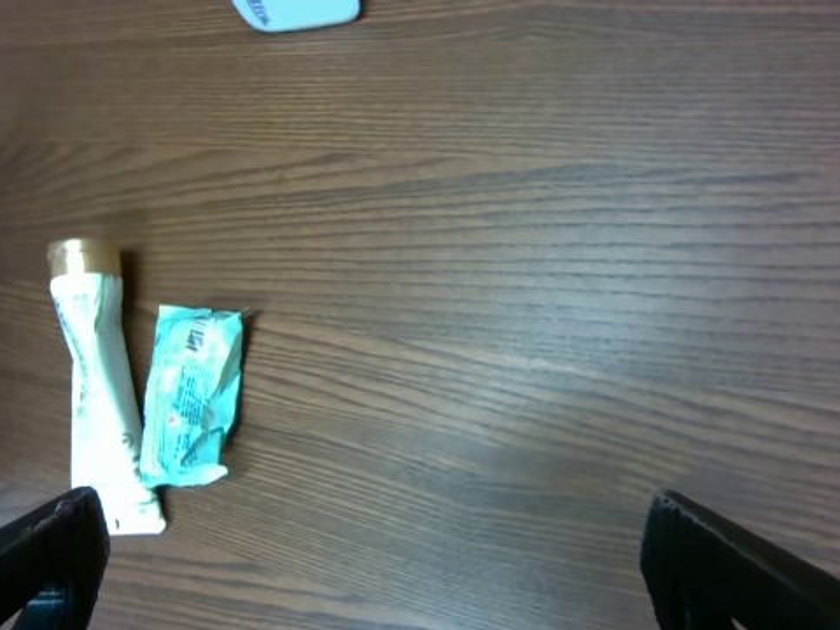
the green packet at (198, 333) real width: 5.8 centimeters.
